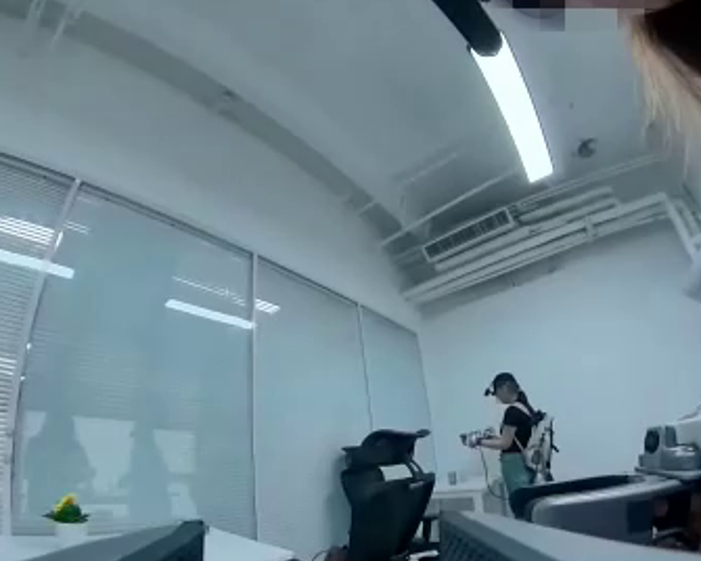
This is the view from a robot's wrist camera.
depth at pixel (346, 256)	302 cm
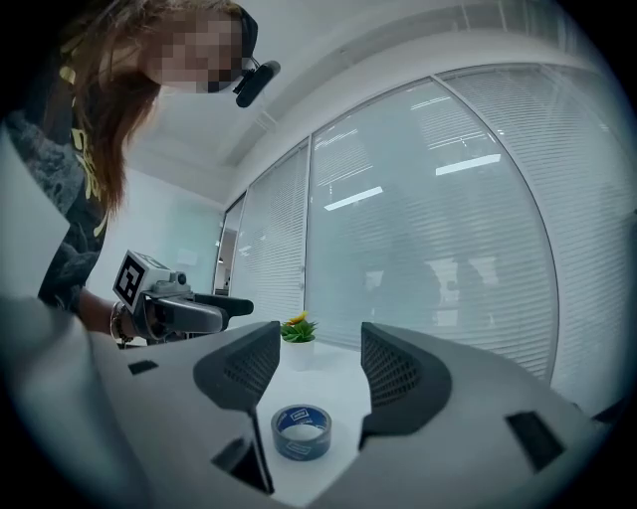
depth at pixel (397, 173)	62 cm
